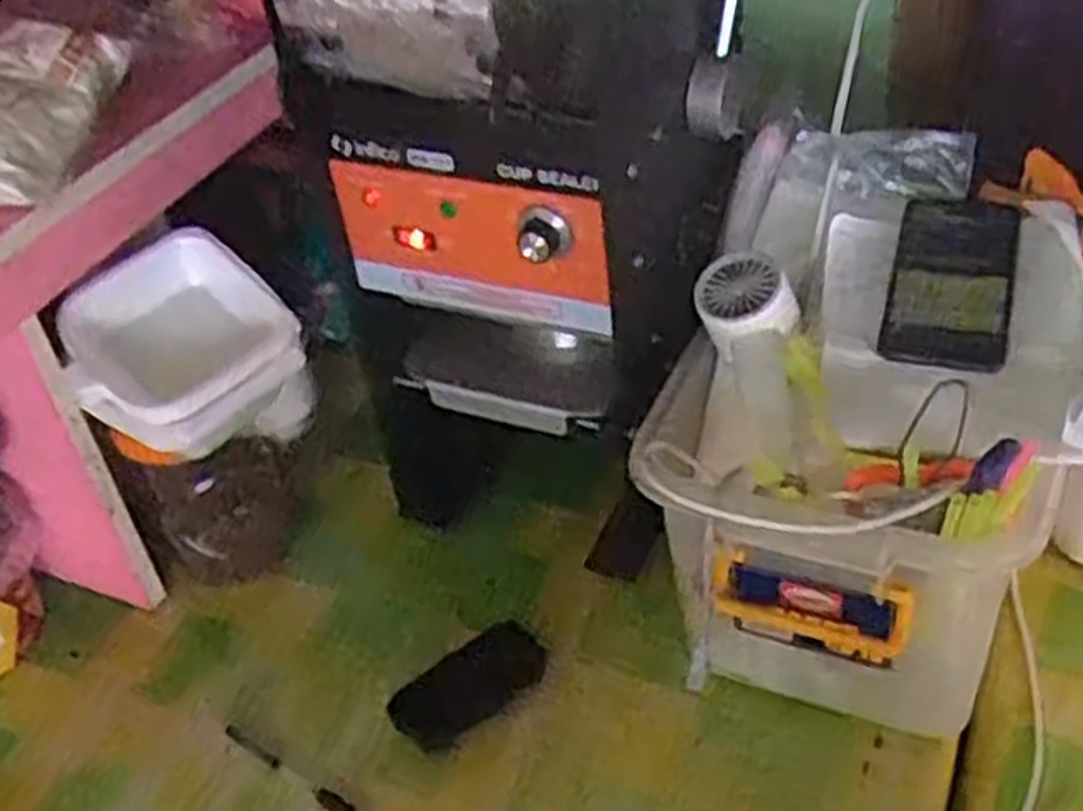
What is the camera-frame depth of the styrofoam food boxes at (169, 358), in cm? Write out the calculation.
Edges: (60, 342), (303, 342)
True size parallel to the image plane ≈ 16.5 cm
Size in pixels = 303 - 60 = 243 px
Focal length ≈ 1130 px
Depth = focal length × true size / size in pixels = 1130 × 16.5 / 243 = 76.7 cm
